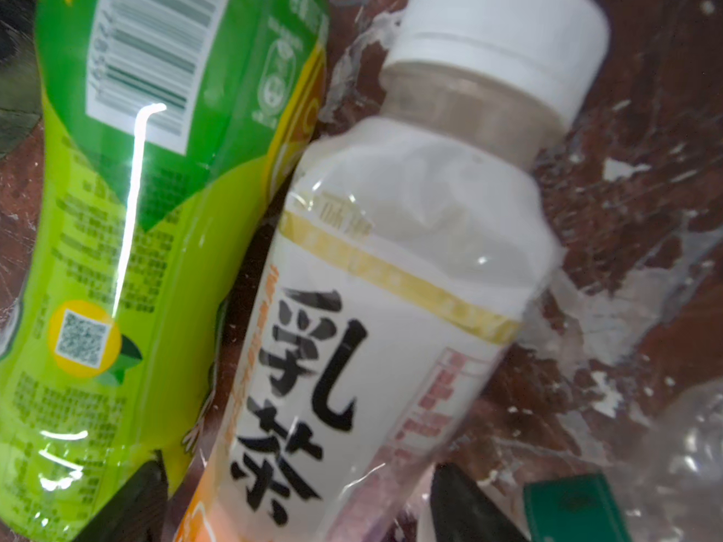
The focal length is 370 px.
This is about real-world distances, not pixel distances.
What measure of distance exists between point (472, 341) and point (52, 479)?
11.3 cm

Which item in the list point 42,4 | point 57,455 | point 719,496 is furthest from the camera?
point 719,496

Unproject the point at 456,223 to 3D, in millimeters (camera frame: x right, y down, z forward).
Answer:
(17, -8, 74)

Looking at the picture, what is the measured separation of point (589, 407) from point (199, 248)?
11.6cm

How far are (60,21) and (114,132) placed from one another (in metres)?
0.021

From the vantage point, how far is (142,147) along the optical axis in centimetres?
6.8

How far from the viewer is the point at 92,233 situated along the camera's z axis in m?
0.074

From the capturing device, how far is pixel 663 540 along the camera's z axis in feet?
0.399

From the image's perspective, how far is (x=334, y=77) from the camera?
0.119m

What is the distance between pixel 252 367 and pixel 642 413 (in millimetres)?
107

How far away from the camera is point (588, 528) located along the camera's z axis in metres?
0.089

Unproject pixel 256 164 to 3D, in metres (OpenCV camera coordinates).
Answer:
(-0.024, -0.023, 0.081)

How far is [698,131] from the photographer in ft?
0.346

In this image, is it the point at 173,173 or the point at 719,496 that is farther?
the point at 719,496

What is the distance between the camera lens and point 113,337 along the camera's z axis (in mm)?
82

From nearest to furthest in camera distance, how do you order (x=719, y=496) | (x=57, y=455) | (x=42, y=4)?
1. (x=42, y=4)
2. (x=57, y=455)
3. (x=719, y=496)

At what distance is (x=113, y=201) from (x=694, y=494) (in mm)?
164

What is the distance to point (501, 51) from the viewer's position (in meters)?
0.071

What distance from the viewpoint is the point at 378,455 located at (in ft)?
0.269

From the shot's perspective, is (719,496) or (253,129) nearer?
(253,129)

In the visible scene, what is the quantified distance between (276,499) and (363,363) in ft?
0.129

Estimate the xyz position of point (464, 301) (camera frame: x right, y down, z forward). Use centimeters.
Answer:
(1.9, 0.5, 7.5)
